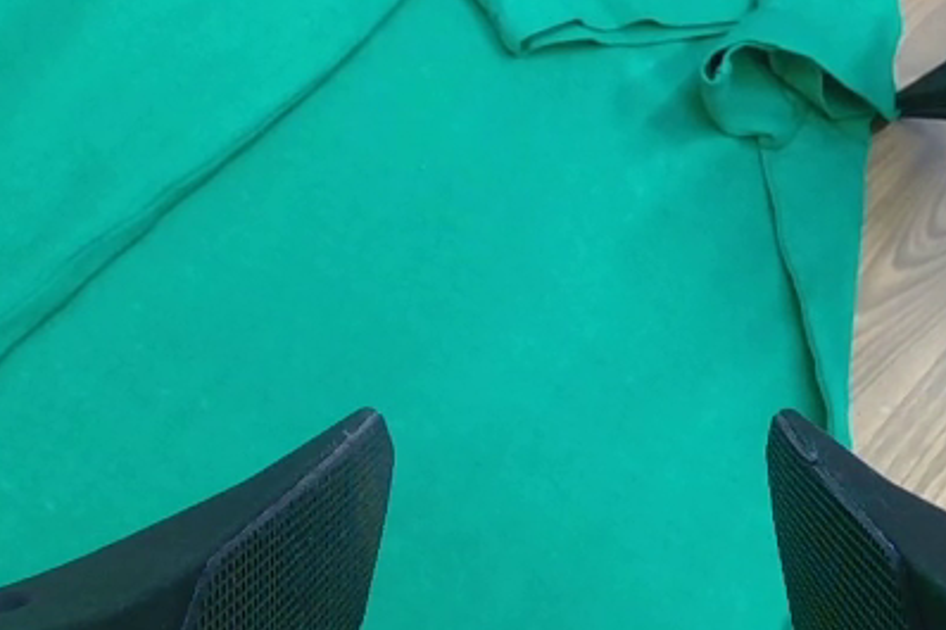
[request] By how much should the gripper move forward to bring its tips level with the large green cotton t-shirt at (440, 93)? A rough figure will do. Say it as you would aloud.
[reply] two hundred thirteen millimetres
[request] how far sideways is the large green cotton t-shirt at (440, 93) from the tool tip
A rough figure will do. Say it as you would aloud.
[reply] fifty-nine millimetres to the left
